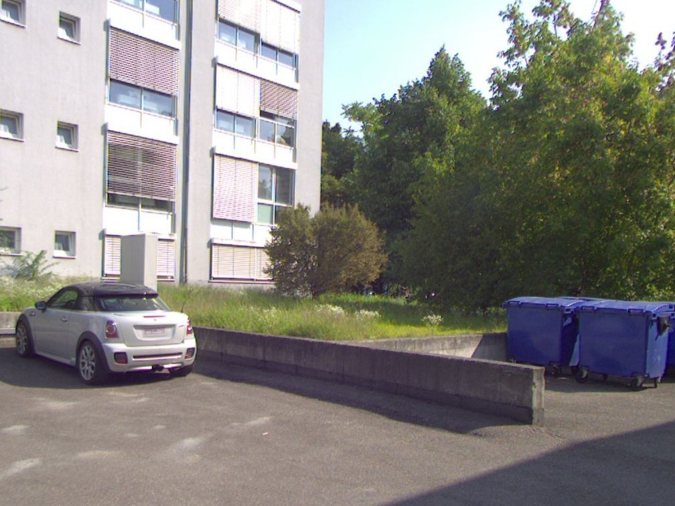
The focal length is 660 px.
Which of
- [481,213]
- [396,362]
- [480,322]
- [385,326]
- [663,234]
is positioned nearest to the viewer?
[396,362]

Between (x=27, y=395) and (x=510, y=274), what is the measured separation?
12653mm

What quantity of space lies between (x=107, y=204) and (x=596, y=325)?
14412 millimetres

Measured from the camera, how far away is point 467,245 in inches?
684

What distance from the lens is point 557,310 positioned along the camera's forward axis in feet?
38.9

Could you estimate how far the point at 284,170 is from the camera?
2914cm

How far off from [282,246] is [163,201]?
16.0ft

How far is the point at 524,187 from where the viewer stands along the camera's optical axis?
1793 centimetres

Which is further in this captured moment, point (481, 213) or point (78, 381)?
point (481, 213)

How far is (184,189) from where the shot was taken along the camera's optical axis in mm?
22220

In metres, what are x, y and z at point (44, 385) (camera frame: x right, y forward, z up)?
(-3.95, 8.53, -1.71)

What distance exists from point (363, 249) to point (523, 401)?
14.1 metres

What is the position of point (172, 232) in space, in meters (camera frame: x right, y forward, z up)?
(-5.47, 21.63, 0.65)

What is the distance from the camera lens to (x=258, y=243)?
2485 centimetres

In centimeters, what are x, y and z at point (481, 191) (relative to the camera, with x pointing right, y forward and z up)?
(362, 1762, 151)

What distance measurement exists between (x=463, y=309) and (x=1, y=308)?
9.51 metres

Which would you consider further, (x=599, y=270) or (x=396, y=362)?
(x=599, y=270)

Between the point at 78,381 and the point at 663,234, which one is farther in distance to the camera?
the point at 663,234

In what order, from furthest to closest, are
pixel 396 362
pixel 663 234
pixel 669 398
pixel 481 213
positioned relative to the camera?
pixel 481 213
pixel 663 234
pixel 669 398
pixel 396 362

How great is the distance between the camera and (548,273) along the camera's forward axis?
54.7 feet

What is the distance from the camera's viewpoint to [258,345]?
10.3 m

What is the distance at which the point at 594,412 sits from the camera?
8375 mm

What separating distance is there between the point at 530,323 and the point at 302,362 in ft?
15.5
